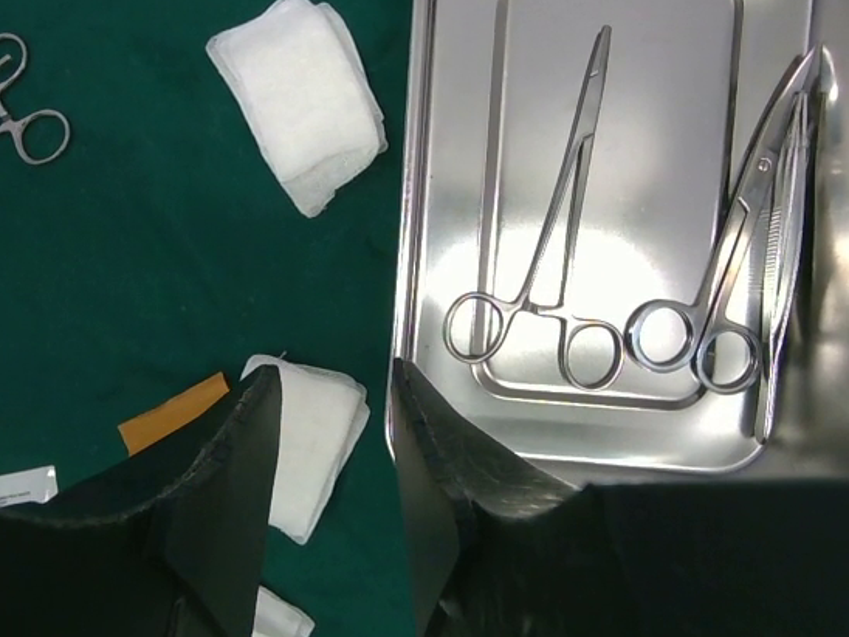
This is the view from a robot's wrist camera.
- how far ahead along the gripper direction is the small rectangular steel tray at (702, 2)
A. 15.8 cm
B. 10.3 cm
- A.
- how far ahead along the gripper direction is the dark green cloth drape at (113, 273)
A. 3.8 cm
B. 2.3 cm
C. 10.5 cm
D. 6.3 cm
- C.
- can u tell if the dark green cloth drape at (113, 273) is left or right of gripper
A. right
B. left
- B.
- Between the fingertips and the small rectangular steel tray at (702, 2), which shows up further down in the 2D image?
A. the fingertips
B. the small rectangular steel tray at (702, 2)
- A.
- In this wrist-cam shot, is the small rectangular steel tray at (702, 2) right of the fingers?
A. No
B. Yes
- B.
